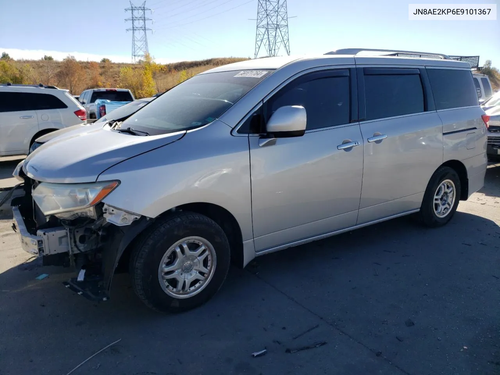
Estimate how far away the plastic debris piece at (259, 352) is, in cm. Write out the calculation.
Edges: (251, 356), (267, 350)
True size ~ 11.3 cm
Apparent size = sqrt((267 - 251)**2 + (356 - 350)**2) = 17 px
Focal length ~ 410 px
Distance from the camera = focal length * true size / apparent size = 410 * 11.3 / 17 = 272.5 cm
